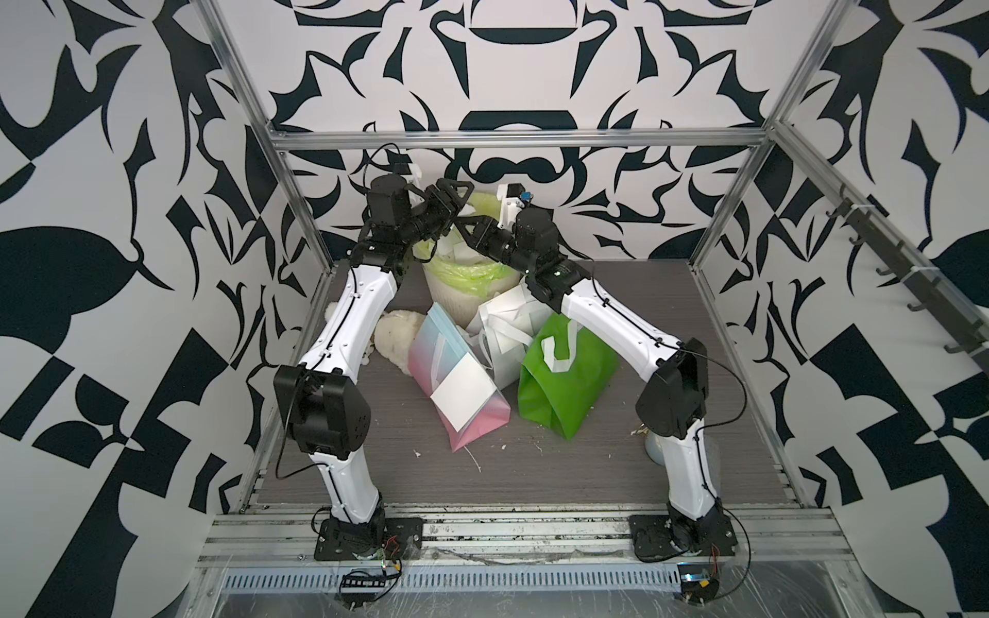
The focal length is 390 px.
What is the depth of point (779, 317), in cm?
93.1
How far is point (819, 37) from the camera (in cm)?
79.3
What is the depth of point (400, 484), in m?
0.83
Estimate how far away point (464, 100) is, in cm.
90.2
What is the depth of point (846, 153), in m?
0.76
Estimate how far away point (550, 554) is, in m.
0.74
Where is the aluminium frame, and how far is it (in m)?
(966, 291), 0.566 m
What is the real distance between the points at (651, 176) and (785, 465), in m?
0.77
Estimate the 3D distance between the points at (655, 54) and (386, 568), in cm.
115.3
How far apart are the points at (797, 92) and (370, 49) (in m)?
0.94
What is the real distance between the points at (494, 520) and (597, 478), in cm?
23.4
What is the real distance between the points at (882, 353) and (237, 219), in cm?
130.0
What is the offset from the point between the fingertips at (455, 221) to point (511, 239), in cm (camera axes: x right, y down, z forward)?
10.8, 4.8, -7.6
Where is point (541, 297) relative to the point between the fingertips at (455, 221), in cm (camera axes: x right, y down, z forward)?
15.5, 15.4, -12.7
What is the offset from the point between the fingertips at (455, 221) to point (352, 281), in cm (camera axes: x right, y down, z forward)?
-12.8, 13.0, -20.8
